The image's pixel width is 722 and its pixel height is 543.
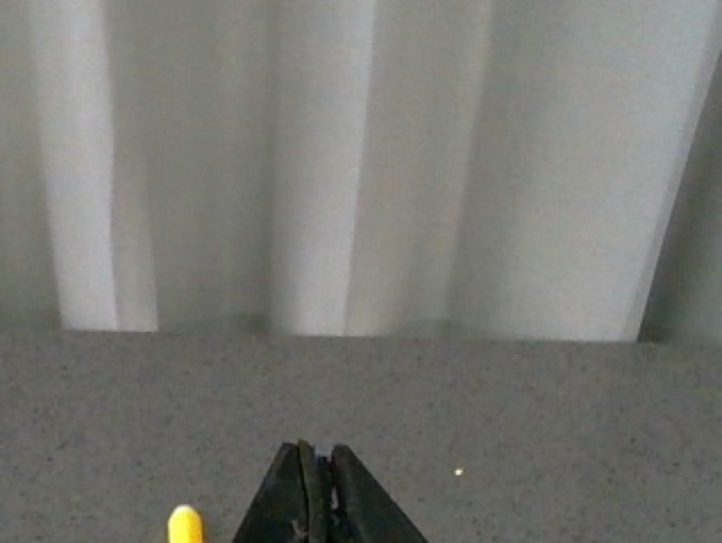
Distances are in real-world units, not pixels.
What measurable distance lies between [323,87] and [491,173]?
0.12 meters

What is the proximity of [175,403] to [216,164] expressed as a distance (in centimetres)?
14.6

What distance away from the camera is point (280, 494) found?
0.286 ft

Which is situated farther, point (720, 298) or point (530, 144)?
point (720, 298)

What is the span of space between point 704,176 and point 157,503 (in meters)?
0.38

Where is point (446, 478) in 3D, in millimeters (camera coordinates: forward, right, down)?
(485, 43, 108)

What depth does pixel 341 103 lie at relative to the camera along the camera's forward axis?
1.657ft

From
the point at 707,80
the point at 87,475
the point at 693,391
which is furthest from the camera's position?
the point at 693,391

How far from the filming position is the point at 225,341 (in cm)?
57.5

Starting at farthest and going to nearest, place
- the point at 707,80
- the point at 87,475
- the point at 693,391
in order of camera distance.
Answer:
the point at 693,391, the point at 707,80, the point at 87,475

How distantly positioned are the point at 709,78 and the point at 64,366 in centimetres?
39.8

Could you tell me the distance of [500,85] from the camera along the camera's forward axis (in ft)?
1.75

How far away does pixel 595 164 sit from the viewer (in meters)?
0.55

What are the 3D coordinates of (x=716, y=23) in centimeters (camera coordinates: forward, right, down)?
(49.0, 17.8, -12.6)

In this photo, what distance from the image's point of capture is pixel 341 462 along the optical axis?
0.312ft

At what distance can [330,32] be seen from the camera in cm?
48.9

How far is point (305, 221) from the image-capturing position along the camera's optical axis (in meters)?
0.55

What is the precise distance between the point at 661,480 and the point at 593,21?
0.24 metres

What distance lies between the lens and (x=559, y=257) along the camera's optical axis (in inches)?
23.05

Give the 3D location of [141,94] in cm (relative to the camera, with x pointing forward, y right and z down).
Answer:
(49.3, -12.2, -9.9)

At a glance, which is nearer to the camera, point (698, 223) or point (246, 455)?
point (246, 455)

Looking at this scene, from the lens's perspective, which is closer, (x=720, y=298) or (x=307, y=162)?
(x=307, y=162)

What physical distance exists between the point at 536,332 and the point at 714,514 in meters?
0.17
